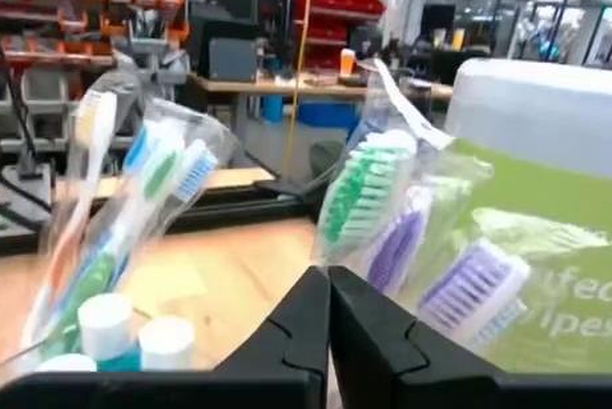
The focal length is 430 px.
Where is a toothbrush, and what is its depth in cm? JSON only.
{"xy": [375, 173], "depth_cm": 11.7}
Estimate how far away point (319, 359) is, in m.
0.061
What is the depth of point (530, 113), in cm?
15.9
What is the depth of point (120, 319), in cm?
18.5
